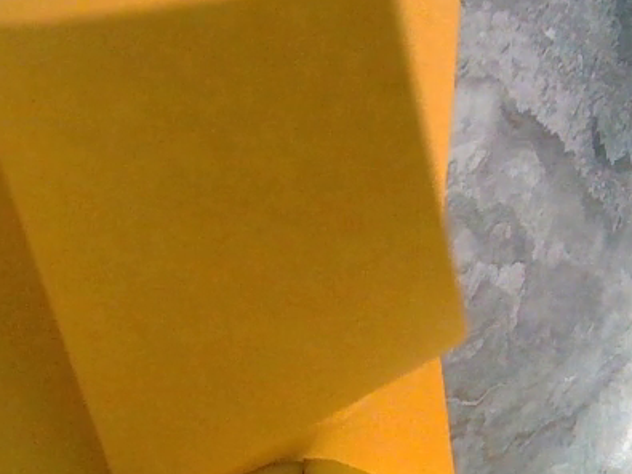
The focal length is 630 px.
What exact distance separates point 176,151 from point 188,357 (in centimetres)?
2.3

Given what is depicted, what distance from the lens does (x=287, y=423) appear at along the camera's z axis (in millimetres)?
83

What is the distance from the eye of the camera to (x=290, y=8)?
0.220ft

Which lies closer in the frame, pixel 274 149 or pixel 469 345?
pixel 274 149

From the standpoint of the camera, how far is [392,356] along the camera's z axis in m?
0.10

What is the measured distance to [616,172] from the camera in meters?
0.16

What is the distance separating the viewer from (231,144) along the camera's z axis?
65 mm

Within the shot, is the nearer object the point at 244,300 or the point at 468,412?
the point at 244,300

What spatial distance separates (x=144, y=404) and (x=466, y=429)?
0.09 m

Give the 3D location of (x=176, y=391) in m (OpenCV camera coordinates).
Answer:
(-0.016, 0.017, 0.069)

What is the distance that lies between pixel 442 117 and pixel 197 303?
0.156ft

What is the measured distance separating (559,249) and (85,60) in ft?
0.39

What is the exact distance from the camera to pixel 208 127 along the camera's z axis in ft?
0.21

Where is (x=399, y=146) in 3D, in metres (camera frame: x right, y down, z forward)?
(0.011, -0.012, 0.087)

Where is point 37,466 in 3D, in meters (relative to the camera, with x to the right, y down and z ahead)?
(-0.028, 0.023, 0.060)

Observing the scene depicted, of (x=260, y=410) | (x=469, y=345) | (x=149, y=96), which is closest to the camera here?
(x=149, y=96)

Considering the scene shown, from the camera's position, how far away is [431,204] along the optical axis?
0.10m

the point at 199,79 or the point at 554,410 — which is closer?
the point at 199,79

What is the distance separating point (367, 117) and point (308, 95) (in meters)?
0.01

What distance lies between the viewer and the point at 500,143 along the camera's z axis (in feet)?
0.36

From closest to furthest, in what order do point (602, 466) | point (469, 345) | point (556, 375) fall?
1. point (469, 345)
2. point (556, 375)
3. point (602, 466)

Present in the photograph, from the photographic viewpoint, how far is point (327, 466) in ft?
0.28

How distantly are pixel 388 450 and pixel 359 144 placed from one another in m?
0.06
